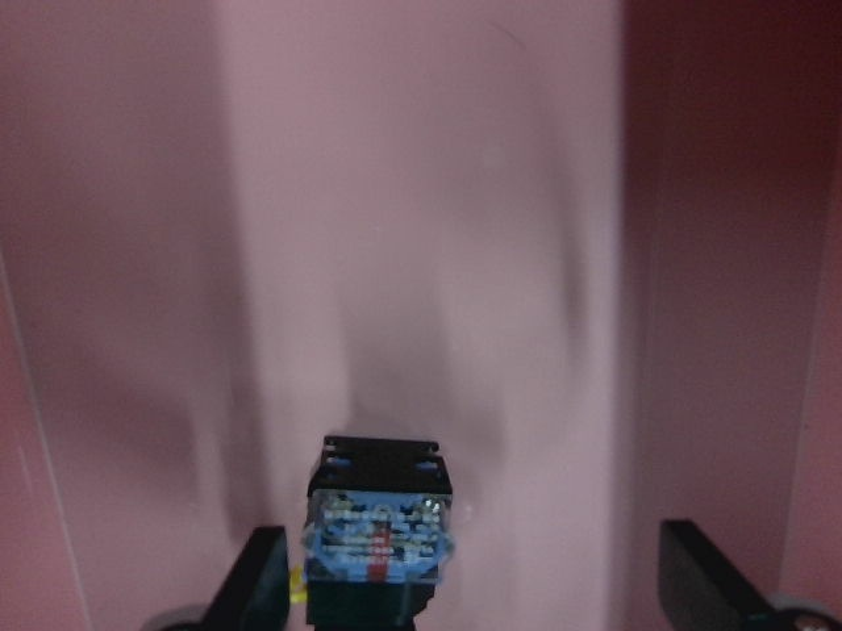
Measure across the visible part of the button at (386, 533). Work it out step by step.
Actual size ~ 3.4 cm
Opposite edges: (304, 533), (449, 533)
Apparent size = 449 - 304 = 145 px
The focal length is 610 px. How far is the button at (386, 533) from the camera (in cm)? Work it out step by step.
Distance from the camera = focal length * actual size / apparent size = 610 * 3.4 / 145 = 14.3 cm
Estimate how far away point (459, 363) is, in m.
0.165
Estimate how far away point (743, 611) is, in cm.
10.3
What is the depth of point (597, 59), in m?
0.148
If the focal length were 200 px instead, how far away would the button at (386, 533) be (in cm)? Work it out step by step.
Distance from the camera = focal length * actual size / apparent size = 200 * 3.4 / 145 = 4.7 cm
